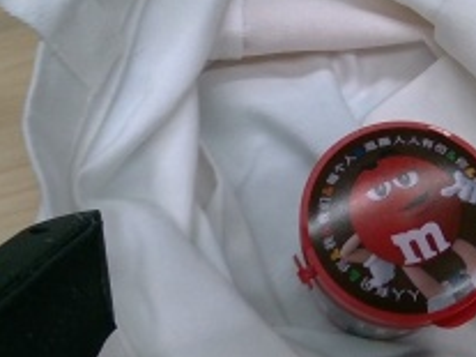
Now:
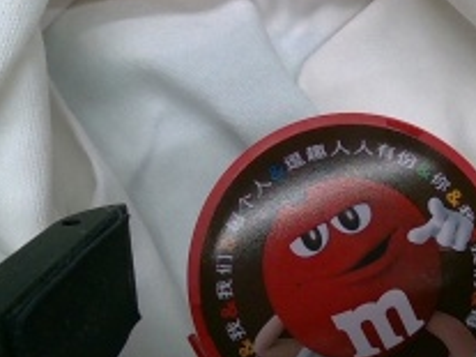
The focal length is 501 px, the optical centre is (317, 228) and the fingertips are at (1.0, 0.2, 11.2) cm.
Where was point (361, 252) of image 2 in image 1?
[411, 199]
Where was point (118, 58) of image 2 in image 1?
[236, 104]
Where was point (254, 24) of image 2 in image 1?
[332, 86]
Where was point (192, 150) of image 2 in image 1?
[281, 172]
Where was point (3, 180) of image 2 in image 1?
[167, 167]
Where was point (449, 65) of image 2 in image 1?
[474, 122]
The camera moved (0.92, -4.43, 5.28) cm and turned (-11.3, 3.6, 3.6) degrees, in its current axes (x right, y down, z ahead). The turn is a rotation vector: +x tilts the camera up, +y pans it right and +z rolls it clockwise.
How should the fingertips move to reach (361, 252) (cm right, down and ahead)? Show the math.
In image 1: (411, 199)
Lens distortion: small
Without the rotation = (411, 199) rotated by (11.3, -3.6, -3.6) degrees = (376, 93)
Disparity in y = 93 - 252 = -159 px
Pixels from centre = 93 - 228 = -135 px
Depth = (focal length * move down - pixels from centre * move ahead) / disparity = (501 * (-4.43) - (-135) * 5.28) / (-159) = (-2219.43 - (-712.8)) / (-159) = -1506.63 / (-159) = 9.5 cm
Right of the camera = (x - centre x) * depth / focal length = (361 - 317) * 9.5 / 501 = 0.8 cm
Down from the camera = (y - centre y) * depth / focal length = (252 - 228) * 9.5 / 501 = 0.5 cm
From the fingertips = (right, down, depth) - fingertips = (0.8, 0.5, 9.5) - (1.0, 0.2, 11.2) = (-0.2, 0.3, -1.7) cm
Between the fingers? yes
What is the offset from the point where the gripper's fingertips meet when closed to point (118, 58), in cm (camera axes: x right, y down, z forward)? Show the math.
In image 1: (236, 104)
Lens distortion: small
Without the rotation = (236, 104) rotated by (11.3, -3.6, -3.6) degrees = (185, -3)
Disparity in x = 185 - 118 = 67 px
Pixels from centre = 185 - 317 = -132 px
Depth = (focal length * move right - pixels from centre * move ahead) / disparity = (501 * 0.92 - (-132) * 5.28) / 67 = (460.92 - (-696.96)) / 67 = 1157.88 / 67 = 17.3 cm
Right of the camera = (x - centre x) * depth / focal length = (118 - 317) * 17.3 / 501 = -6.9 cm
Down from the camera = (y - centre y) * depth / focal length = (58 - 228) * 17.3 / 501 = -5.9 cm
From the fingertips = (right, down, depth) - fingertips = (-6.9, -5.9, 17.3) - (1.0, 0.2, 11.2) = (-7.9, -6.1, 6.1) cm
Between the fingers? no
